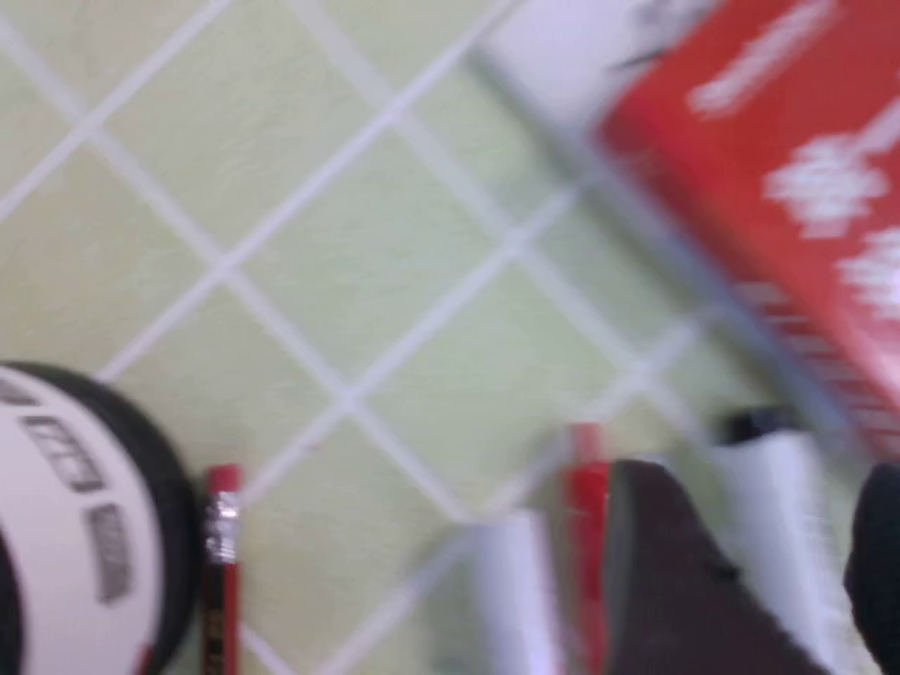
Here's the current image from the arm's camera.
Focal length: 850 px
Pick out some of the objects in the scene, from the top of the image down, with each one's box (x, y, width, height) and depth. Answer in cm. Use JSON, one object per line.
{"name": "red and white box", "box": [596, 0, 304, 458], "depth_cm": 16.4}
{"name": "red pen", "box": [567, 423, 43, 252], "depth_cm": 17.1}
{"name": "red pen", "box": [202, 464, 38, 211], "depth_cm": 17.8}
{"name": "white marker", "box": [474, 510, 91, 165], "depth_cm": 16.9}

